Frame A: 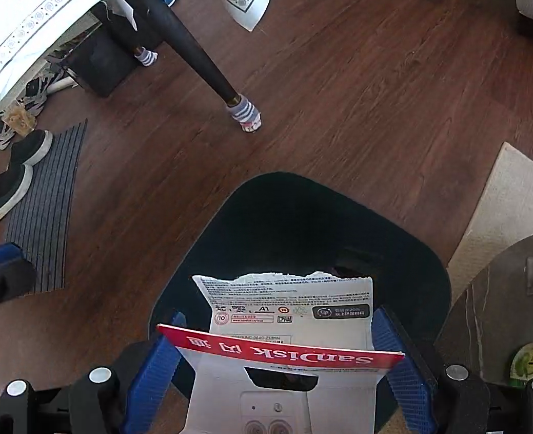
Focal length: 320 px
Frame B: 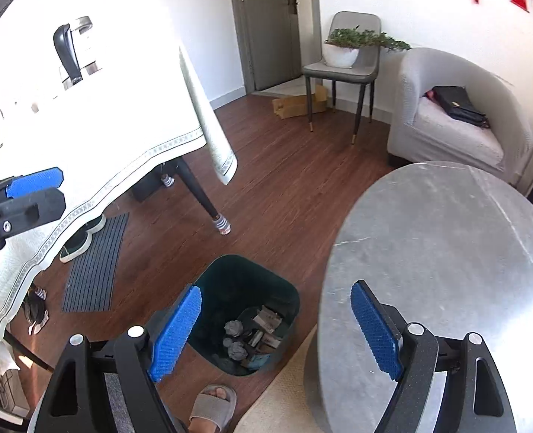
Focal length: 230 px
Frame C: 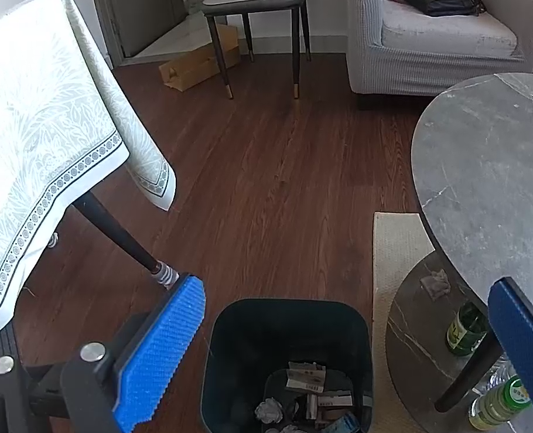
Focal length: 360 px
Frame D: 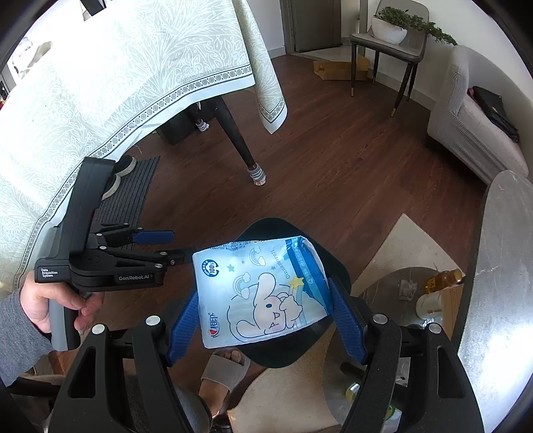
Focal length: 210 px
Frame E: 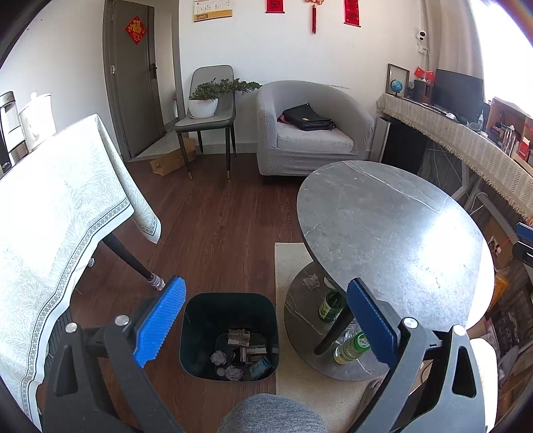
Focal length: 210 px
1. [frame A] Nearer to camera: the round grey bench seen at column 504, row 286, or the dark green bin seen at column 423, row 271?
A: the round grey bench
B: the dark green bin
B: the dark green bin
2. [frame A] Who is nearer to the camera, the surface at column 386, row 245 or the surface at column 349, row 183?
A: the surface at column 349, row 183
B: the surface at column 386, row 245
B: the surface at column 386, row 245
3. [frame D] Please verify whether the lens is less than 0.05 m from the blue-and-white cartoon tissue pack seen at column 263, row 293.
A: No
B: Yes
A: No
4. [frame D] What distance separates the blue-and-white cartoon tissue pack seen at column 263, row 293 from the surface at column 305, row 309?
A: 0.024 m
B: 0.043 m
A: 0.024 m
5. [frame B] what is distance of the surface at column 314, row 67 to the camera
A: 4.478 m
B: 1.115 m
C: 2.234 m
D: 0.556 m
B: 1.115 m
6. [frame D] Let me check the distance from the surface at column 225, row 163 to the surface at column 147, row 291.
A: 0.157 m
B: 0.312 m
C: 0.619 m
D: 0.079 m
C: 0.619 m
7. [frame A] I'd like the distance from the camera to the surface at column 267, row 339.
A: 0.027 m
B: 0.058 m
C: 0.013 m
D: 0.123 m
D: 0.123 m
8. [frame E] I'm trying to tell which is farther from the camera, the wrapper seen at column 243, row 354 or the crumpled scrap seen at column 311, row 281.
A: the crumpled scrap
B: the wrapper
A: the crumpled scrap
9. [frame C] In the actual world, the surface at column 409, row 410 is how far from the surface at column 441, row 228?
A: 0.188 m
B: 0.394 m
B: 0.394 m
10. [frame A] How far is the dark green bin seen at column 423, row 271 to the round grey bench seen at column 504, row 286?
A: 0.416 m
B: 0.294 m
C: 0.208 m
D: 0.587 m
C: 0.208 m
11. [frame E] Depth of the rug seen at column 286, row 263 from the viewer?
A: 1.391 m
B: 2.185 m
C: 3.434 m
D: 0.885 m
D: 0.885 m
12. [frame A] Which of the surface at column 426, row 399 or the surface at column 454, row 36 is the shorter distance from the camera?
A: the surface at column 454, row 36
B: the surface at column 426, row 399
B: the surface at column 426, row 399
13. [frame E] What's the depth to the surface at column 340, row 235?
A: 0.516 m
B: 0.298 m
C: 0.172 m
B: 0.298 m
